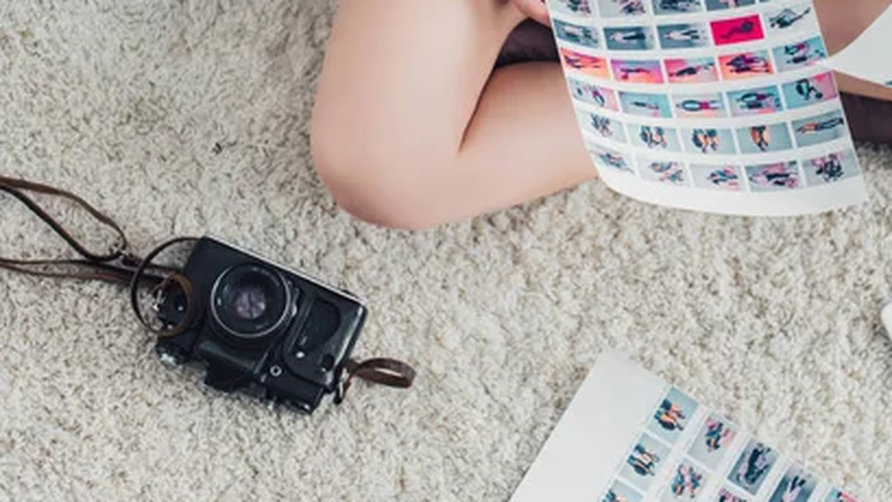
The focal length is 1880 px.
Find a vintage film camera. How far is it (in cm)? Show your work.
Location: (258, 326)
Edges: (162, 293), (347, 359)
Size in pixels = √((347 − 162)² + (359 − 293)²) = 196 px
Physical size ≈ 16.7 cm
Distance = focal length × physical size / size in pixels = 1880 × 16.7 / 196 = 160.2 cm
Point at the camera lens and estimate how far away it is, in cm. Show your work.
Location: (249, 302)
Edges: (210, 308), (288, 295)
Size in pixels = √((288 − 210)² + (308 − 295)²) = 79 px
Physical size ≈ 6.7 cm
Distance = focal length × physical size / size in pixels = 1880 × 6.7 / 79 = 159.4 cm
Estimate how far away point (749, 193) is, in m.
1.514
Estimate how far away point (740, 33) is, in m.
1.529
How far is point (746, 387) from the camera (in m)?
1.646
